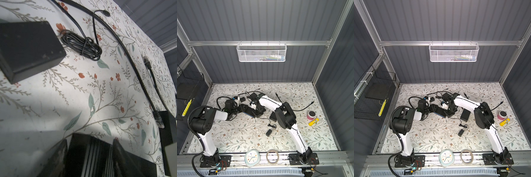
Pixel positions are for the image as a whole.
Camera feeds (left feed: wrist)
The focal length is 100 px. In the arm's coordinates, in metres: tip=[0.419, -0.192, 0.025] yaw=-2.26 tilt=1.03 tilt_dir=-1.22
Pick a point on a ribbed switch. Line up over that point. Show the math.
Ribbed switch: pixel (89, 154)
Going straight down, the gripper lands at: (89, 146)
Error right in the picture ≈ -0.005 m
Error up in the picture ≈ -0.004 m
Picture right, in the arm's axes = (cos(yaw), sin(yaw)) = (cos(-2.26), sin(-2.26)) = (-0.636, -0.772)
Picture up, in the arm's axes = (-sin(yaw), cos(yaw)) = (0.772, -0.636)
Move = error right * picture right + error up * picture up = -0.005 * (-0.636, -0.772) + (-0.004) * (0.772, -0.636) = (0.000, 0.006) m
Target = tip + move = (0.419, -0.192) + (0.000, 0.006) = (0.419, -0.186) m
Distance to move = sqrt(0.000^2 + 0.006^2) = 0.006 m
Lined up to begin with (within 0.02 m)? 0.006 < 0.02, so yes
